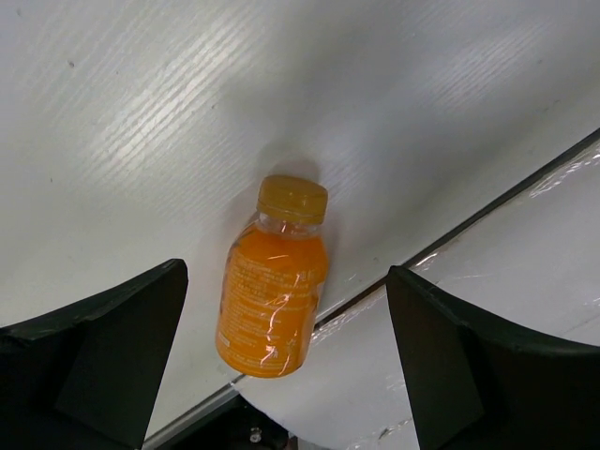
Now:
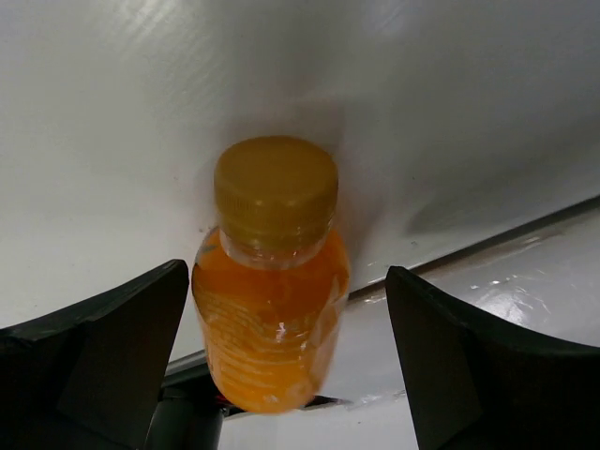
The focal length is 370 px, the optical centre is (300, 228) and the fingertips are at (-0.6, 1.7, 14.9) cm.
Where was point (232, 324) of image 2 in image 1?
[258, 283]
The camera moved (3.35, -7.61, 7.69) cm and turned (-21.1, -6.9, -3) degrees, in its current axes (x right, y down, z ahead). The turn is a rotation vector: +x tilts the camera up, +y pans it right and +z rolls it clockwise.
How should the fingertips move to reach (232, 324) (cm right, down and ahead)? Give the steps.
In image 1: (258, 283)
Lens distortion: small
Without the rotation = (258, 283) rotated by (21.1, 6.9, 3) degrees = (304, 144)
Parallax in y = 144 - 324 = -180 px
Pixels from centre = 144 - 228 = -84 px
Depth = (focal length · move down - pixels from centre · move ahead) / parallax = (370 · (-7.61) - (-84) · 7.69) / (-180) = (-2815.7 - (-645.96)) / (-180) = -2169.74 / (-180) = 12.1 cm
Right of the camera = (x - centre x) · depth / focal length = (232 - 300) · 12.1 / 370 = -2.2 cm
Down from the camera = (y - centre y) · depth / focal length = (324 - 228) · 12.1 / 370 = 3.1 cm
From the fingertips = (right, down, depth) - fingertips = (-2.2, 3.1, 12.1) - (-0.6, 1.7, 14.9) = (-1.6, 1.4, -2.8) cm
Between the fingers? maybe
